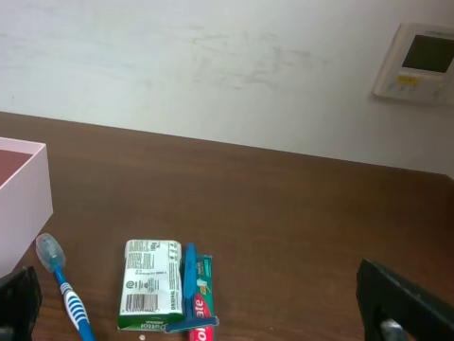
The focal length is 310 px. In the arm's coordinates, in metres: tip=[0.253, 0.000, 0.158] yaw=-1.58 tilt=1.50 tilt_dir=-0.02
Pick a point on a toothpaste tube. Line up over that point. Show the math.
Toothpaste tube: pixel (202, 306)
Going straight down, the gripper lands: below the picture
Error right in the picture ≈ 0.033 m
Error up in the picture ≈ 0.102 m
Picture right, in the arm's axes = (cos(yaw), sin(yaw)) = (cos(-1.58), sin(-1.58)) = (-0.009, -1.000)
Picture up, in the arm's axes = (-sin(yaw), cos(yaw)) = (1.000, -0.009)
Move = error right * picture right + error up * picture up = 0.033 * (-0.009, -1.000) + 0.102 * (1.000, -0.009) = (0.102, -0.034) m
Target = tip + move = (0.253, 0.000) + (0.102, -0.034) = (0.355, -0.034) m
Length of the move = sqrt(0.102^2 + (-0.034)^2) = 0.108 m
Already lined up (within 0.02 m)? 0.108 >= 0.02, so no
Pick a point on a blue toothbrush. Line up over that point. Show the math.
Blue toothbrush: pixel (49, 250)
Going straight down, the gripper lands: below the picture
Error right in the picture ≈ -0.111 m
Error up in the picture ≈ 0.150 m
Picture right, in the arm's axes = (cos(yaw), sin(yaw)) = (cos(-1.58), sin(-1.58)) = (-0.009, -1.000)
Picture up, in the arm's axes = (-sin(yaw), cos(yaw)) = (1.000, -0.009)
Move = error right * picture right + error up * picture up = -0.111 * (-0.009, -1.000) + 0.150 * (1.000, -0.009) = (0.151, 0.110) m
Target = tip + move = (0.253, 0.000) + (0.151, 0.110) = (0.404, 0.110) m
Length of the move = sqrt(0.151^2 + 0.110^2) = 0.187 m
Already lined up (within 0.02 m)? 0.187 >= 0.02, so no
